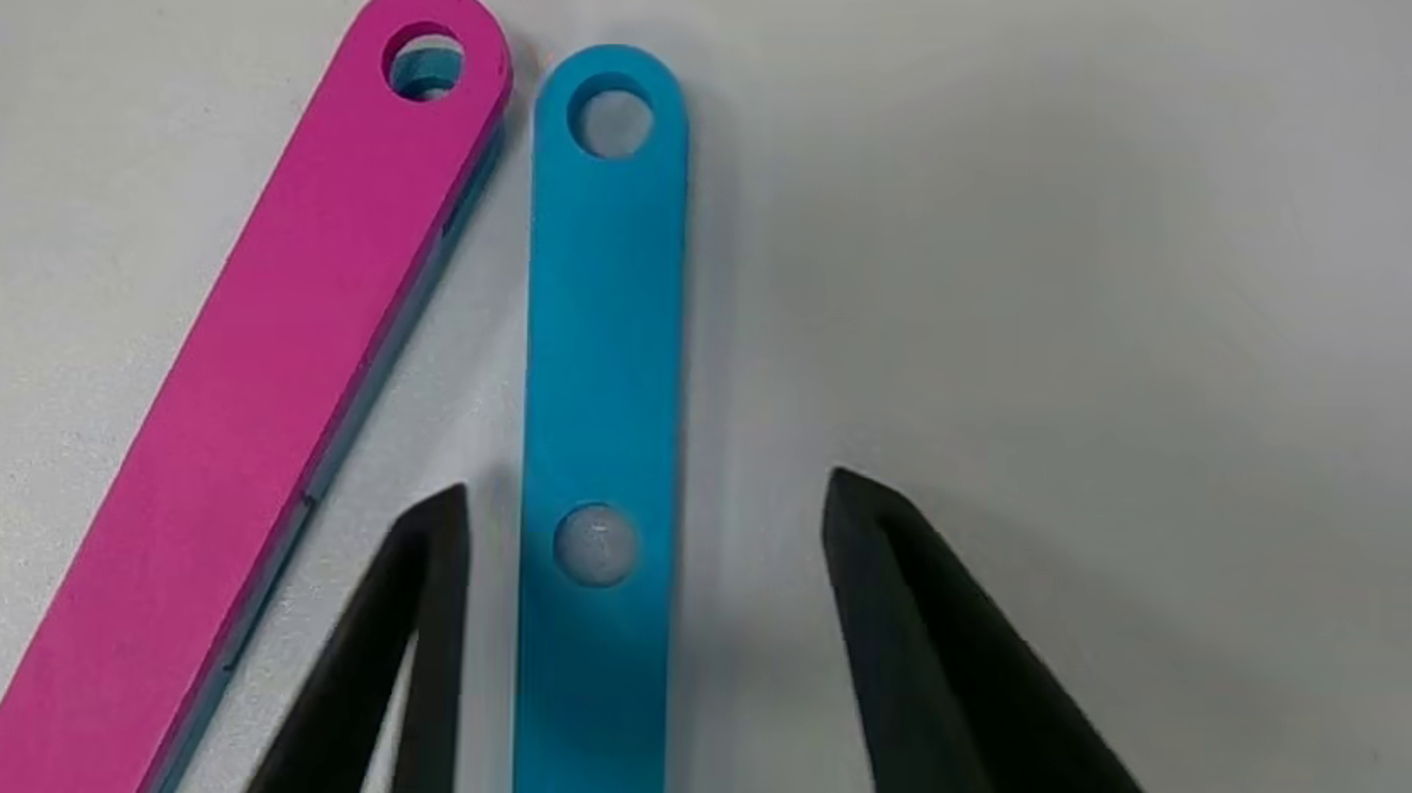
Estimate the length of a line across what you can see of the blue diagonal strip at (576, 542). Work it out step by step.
Actual size ≈ 1.8 cm
Opposite edges: (522, 541), (677, 546)
Size in pixels = √((677 − 522)² + (546 − 541)²) = 155 px
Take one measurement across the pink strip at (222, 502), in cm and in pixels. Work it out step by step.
Actual size ≈ 2.1 cm
Opposite edges: (127, 453), (294, 540)
Size in pixels = √((294 − 127)² + (540 − 453)²) = 188 px
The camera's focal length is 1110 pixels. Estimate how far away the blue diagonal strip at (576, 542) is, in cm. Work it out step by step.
Distance from the camera = focal length × actual size ÷ size in pixels = 1110 × 1.8 ÷ 155 = 12.9 cm
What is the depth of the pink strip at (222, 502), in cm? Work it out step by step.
Distance from the camera = focal length × actual size ÷ size in pixels = 1110 × 2.1 ÷ 188 = 12.4 cm
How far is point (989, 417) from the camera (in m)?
0.133
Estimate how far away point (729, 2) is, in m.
0.136
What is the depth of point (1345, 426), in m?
0.130
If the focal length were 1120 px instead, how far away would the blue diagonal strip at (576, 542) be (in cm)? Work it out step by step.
Distance from the camera = focal length × actual size ÷ size in pixels = 1120 × 1.8 ÷ 155 = 13.0 cm
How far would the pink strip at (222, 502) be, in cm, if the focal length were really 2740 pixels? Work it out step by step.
Distance from the camera = focal length × actual size ÷ size in pixels = 2740 × 2.1 ÷ 188 = 30.6 cm
